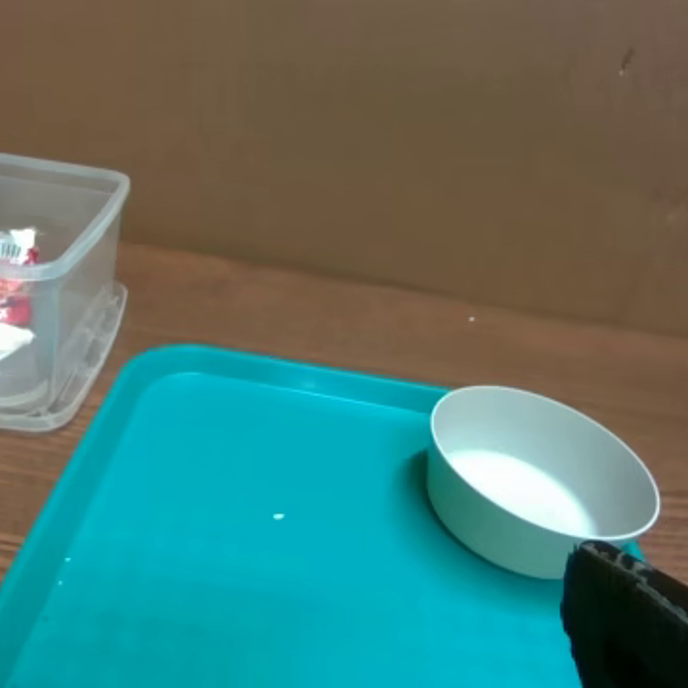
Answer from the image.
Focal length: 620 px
The z-distance from the camera to the tray @ [241, 560] is 30 centimetres.
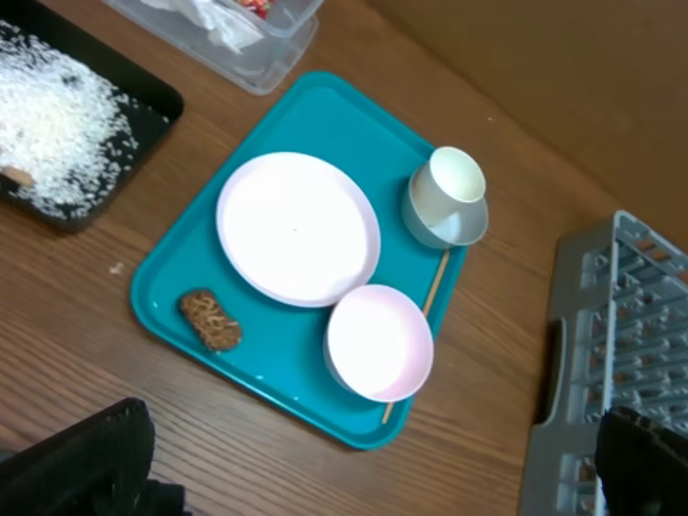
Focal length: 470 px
The z-distance from the camera to the small plate @ [297, 222] is 53 centimetres.
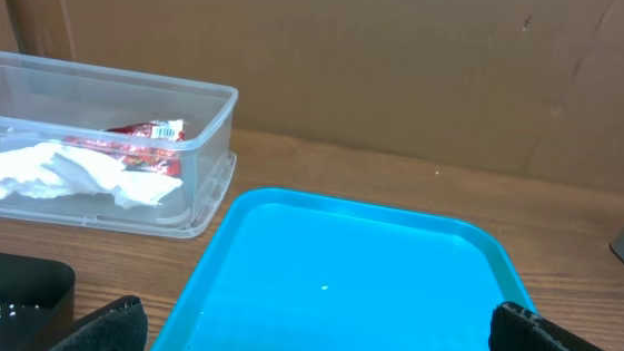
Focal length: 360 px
The z-distance from the camera to the red snack wrapper is 32 centimetres.
